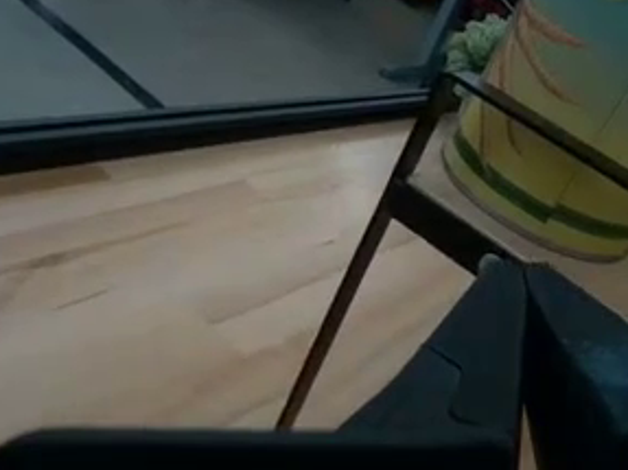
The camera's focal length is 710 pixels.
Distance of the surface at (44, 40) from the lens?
around 107.8 in

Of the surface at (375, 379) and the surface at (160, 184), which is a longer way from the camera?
the surface at (160, 184)

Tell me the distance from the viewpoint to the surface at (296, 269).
around 15.4 in

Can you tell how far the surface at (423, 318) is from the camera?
around 15.4 in

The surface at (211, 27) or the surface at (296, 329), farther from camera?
the surface at (211, 27)

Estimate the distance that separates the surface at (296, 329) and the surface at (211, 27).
around 122.8 in

